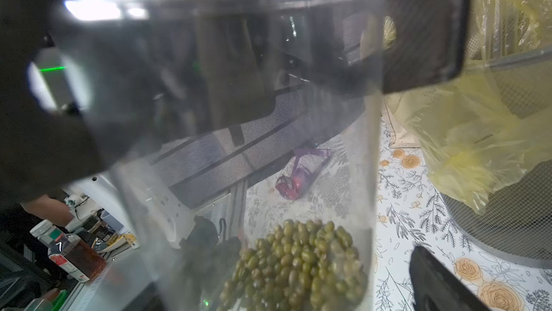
What vertical correction in the tool frame aligns the tool tip with the yellow bag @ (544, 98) in millimetres? Leave out the unit. Use signs: + is up.
24
My fingers vs the yellow bag: how far apart, left to right in millimetres? Leave out the unit. Positive means left.
-175
Along the approach direction, how far must the gripper still advance to reach the yellow bag in millimetres? Leave out the unit.
103
